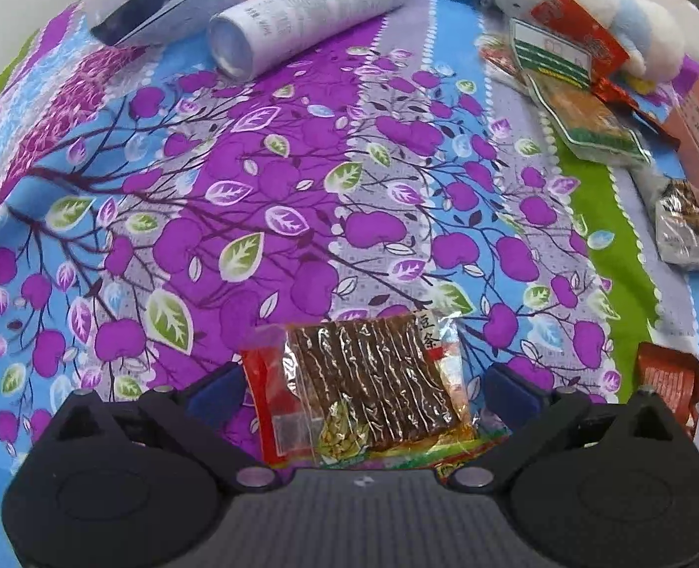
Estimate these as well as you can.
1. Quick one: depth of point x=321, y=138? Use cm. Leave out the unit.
19.4
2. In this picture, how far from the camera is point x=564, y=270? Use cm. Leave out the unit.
17.2
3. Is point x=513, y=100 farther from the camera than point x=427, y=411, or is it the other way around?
point x=513, y=100
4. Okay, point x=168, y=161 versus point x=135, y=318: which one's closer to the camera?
point x=135, y=318
